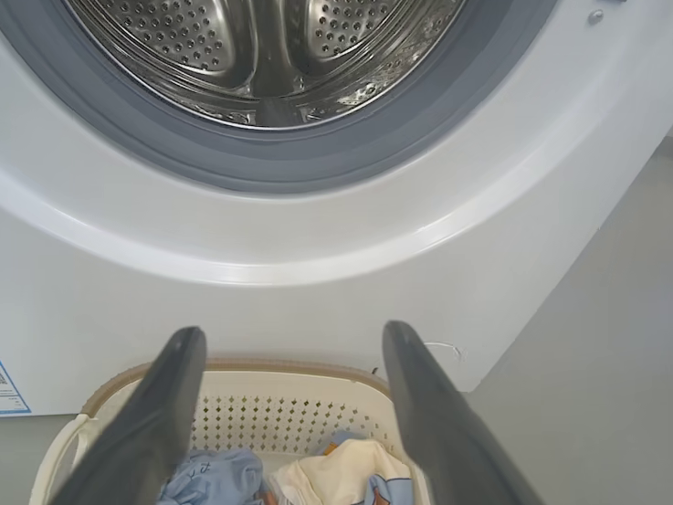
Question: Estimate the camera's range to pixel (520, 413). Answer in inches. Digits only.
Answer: 22.3

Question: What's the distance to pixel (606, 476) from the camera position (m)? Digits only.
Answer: 0.529

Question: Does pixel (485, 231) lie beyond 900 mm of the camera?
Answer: No.

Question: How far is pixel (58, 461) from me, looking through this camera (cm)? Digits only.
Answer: 29.2

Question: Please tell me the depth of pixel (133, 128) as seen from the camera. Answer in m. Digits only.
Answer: 0.263

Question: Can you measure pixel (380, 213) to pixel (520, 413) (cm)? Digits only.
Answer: 37.1

